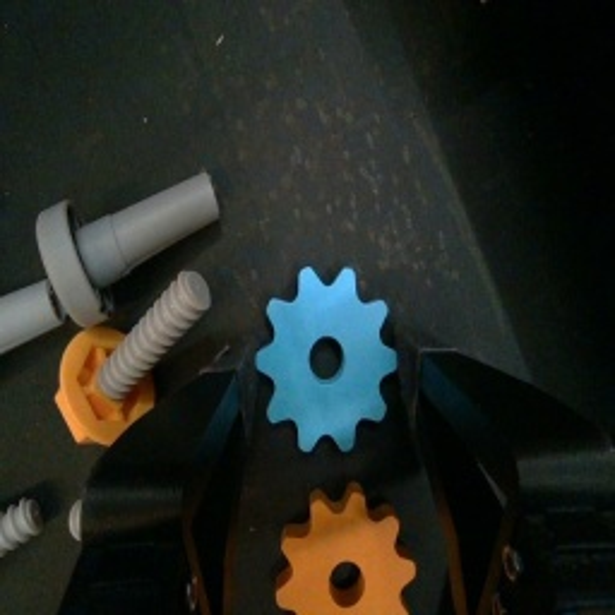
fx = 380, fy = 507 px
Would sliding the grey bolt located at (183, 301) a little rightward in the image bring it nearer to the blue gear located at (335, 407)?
yes
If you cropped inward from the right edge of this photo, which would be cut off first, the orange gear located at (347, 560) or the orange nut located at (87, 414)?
the orange gear
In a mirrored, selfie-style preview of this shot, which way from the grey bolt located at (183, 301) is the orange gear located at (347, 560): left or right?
left
